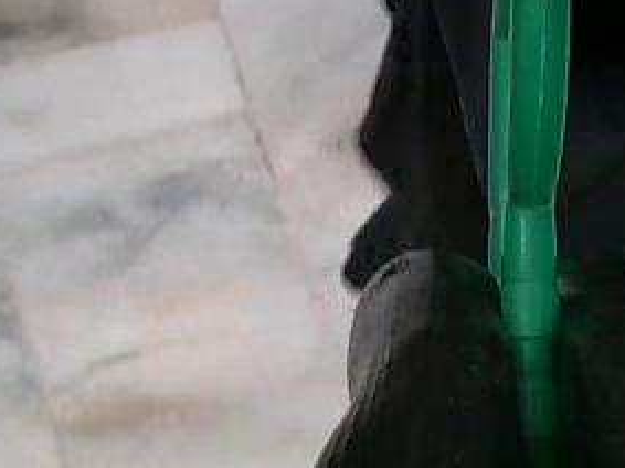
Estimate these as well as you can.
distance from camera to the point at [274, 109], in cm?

Roughly 91.5 centimeters from the viewpoint.

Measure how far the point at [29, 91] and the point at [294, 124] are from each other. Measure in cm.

approx 29.0 centimeters

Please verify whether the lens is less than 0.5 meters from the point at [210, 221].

No

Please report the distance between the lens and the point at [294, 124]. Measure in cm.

I'd estimate 90.5 centimeters.

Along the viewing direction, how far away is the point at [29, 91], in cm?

99.0 centimeters.

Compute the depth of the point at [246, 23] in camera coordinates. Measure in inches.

It's about 37.3 inches away.

